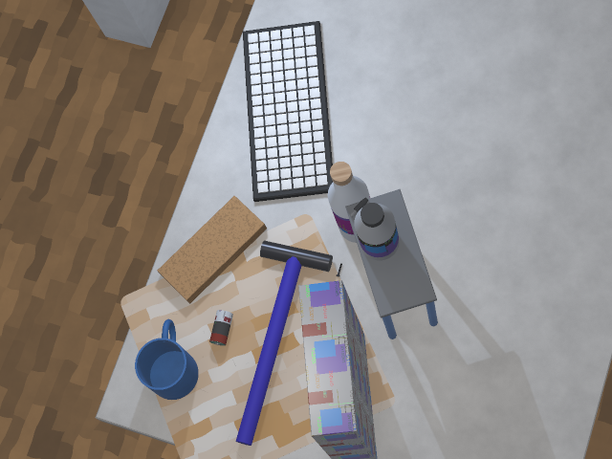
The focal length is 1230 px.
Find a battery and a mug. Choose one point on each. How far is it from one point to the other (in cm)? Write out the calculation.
Battery: at (221, 327), depth ~ 187.1 cm
Mug: at (166, 365), depth ~ 188.7 cm
Gap in the image plane ~ 10.4 cm
Depth gap = 188.7 - 187.1 = 1.6 cm
Straight-line distance = sqrt(gap in the image plane**2 + depth gap**2) = sqrt(10.4**2 + 1.6**2) = 10.5 cm
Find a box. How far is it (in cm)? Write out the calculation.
Position in the image: (211, 249)
Opposite edges: (173, 287), (251, 211)
Apparent span = sqrt((251 - 173)**2 + (287 - 211)**2) = 109 px
Actual span ~ 17.0 cm
Depth = focal length * actual span / apparent span = 1230 * 17.0 / 109 = 191.8 cm
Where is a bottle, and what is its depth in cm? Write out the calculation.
Position in the image: (377, 231)
Opposite edges: (358, 237), (395, 225)
Apparent span = sqrt((395 - 358)**2 + (237 - 225)**2) = 39 px
Actual span ~ 5.2 cm
Depth = focal length * actual span / apparent span = 1230 * 5.2 / 39 = 164.0 cm
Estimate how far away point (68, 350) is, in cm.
283.6
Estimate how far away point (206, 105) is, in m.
2.985
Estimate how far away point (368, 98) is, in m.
1.985
